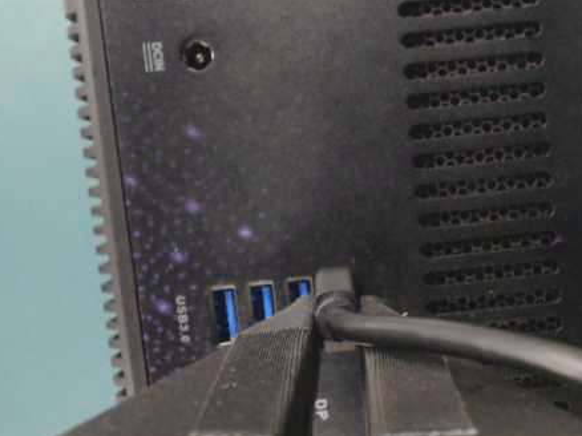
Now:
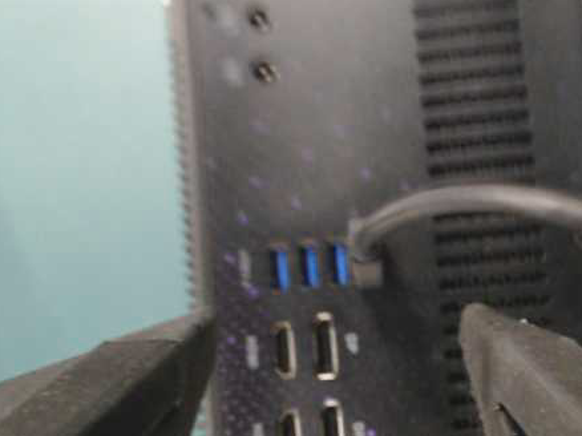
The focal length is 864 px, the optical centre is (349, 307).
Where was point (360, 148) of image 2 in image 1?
[328, 161]
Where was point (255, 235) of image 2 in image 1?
[196, 277]
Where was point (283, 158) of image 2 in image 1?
[228, 175]
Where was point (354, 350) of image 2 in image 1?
[324, 417]
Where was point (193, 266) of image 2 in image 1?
[116, 311]
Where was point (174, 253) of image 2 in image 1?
[86, 186]
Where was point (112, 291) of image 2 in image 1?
[15, 232]
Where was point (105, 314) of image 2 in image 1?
[9, 258]
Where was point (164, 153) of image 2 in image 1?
[65, 63]
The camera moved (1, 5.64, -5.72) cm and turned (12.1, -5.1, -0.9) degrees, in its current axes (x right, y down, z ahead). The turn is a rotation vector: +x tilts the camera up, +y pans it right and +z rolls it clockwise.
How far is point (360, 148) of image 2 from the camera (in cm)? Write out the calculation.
Same point in image 1: (328, 161)
Lens distortion: small
Corrected for the turn = (328, 161) rotated by (-12.1, 5.1, 0.9) degrees = (406, 345)
Shift in y = 345 - 148 = 197 px
Pixels from centre = 345 - 307 = 38 px
Depth = (focal length × move down - pixels from centre × move ahead) / shift = (864 × 5.64 - 38 × (-5.72)) / 197 = (4872.96 - (-217.36)) / 197 = 5090.32 / 197 = 25.8 cm
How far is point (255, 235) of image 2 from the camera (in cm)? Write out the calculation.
Same point in image 1: (196, 277)
Lens distortion: small
Corrected for the turn = (196, 277) rotated by (-12.1, 5.1, 0.9) degrees = (272, 459)
Shift in y = 459 - 235 = 224 px
Pixels from centre = 459 - 307 = 152 px
Depth = (focal length × move down - pixels from centre × move ahead) / shift = (864 × 5.64 - 152 × (-5.72)) / 224 = (4872.96 - (-869.44)) / 224 = 5742.4 / 224 = 25.6 cm
